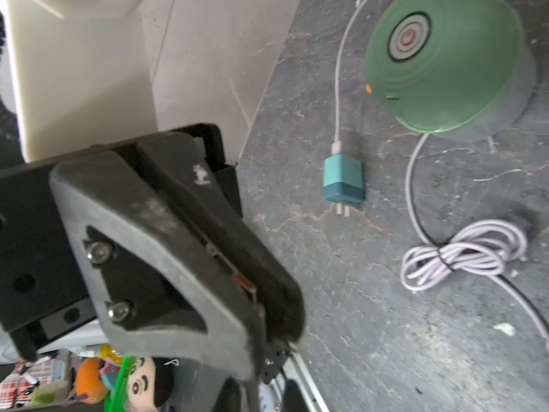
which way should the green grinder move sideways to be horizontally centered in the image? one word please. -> left
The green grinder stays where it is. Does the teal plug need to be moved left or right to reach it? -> right
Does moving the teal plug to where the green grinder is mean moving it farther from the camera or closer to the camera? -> closer
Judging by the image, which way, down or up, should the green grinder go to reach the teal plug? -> down
